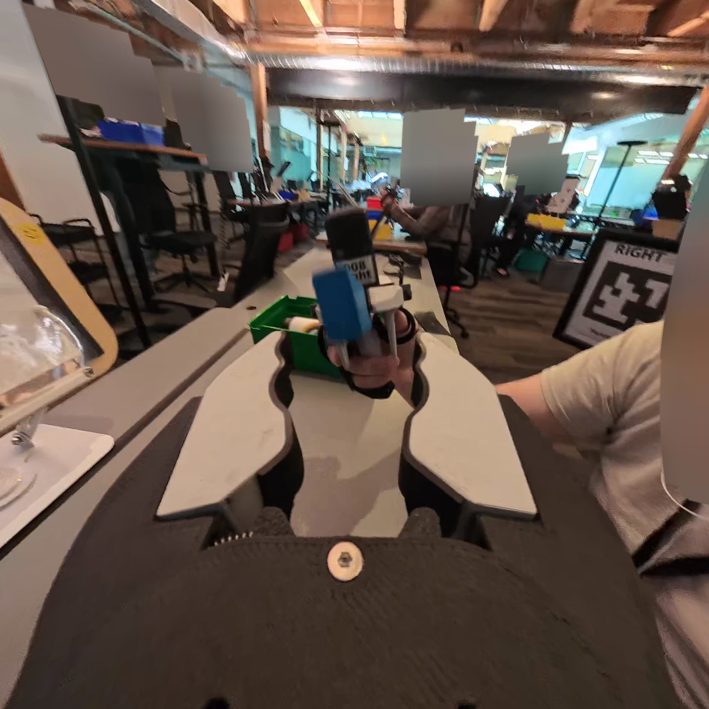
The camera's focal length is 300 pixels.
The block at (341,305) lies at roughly 12.5 cm from the camera.
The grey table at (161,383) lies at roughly 59.6 cm from the camera.
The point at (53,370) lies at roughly 36.1 cm from the camera.
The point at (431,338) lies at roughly 12.2 cm from the camera.
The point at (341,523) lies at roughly 37.8 cm from the camera.
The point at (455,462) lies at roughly 7.1 cm from the camera.
